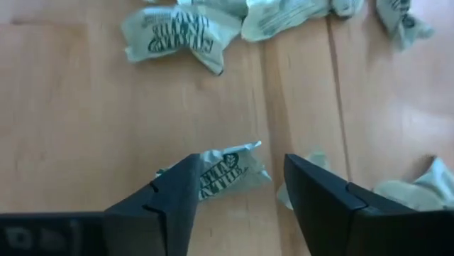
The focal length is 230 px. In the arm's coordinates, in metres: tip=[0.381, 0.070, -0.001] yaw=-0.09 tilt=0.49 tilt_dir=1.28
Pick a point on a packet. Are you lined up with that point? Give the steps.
Packet: pixel (163, 29)
Spot straight below the gripper: (246, 167)
Gap right in the picture ~ -0.040 m
Gap up in the picture ~ 0.063 m
Picture right, in the arm's axes = (cos(yaw), sin(yaw)) = (cos(-0.09), sin(-0.09)) = (0.996, -0.090)
Picture up, in the arm's axes = (-sin(yaw), cos(yaw)) = (0.090, 0.996)
Move = gap right * picture right + gap up * picture up = -0.040 * (0.996, -0.090) + 0.063 * (0.090, 0.996) = (-0.034, 0.066) m
Target = tip + move = (0.381, 0.070) + (-0.034, 0.066) = (0.347, 0.136) m
Length of the move = sqrt((-0.034)**2 + 0.066**2) = 0.074 m
Lined up (within 0.02 m)? 0.074 >= 0.02, so no
